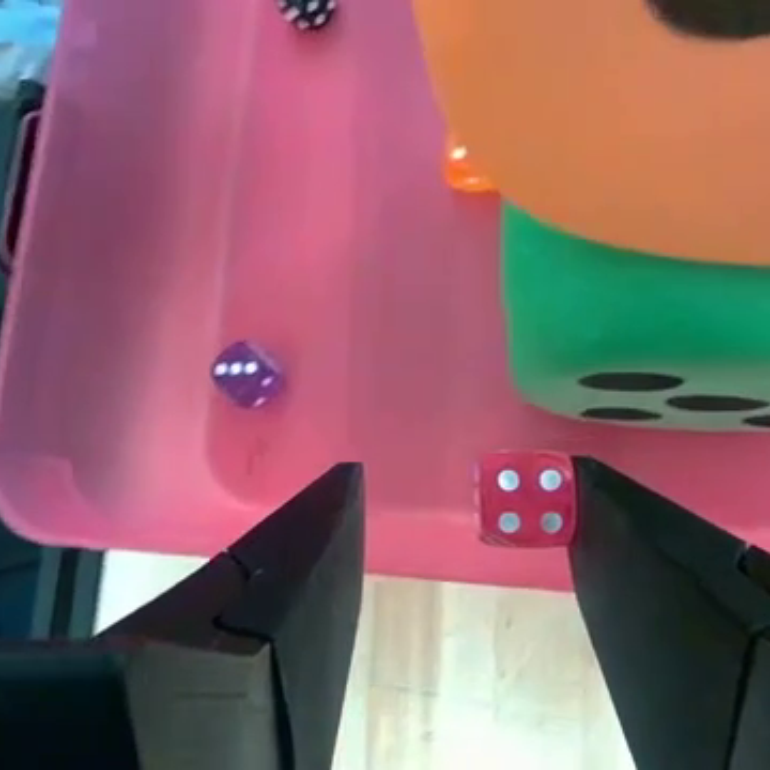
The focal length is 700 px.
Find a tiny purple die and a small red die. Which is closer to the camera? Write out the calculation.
Tiny purple die: at (247, 375), depth ≈ 18.6 cm
Small red die: at (527, 484), depth ≈ 10.2 cm
Depths: 10.2 < 18.6
Answer: small red die
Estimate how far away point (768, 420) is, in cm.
13.5
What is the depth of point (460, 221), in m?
0.188
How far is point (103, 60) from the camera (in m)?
0.170
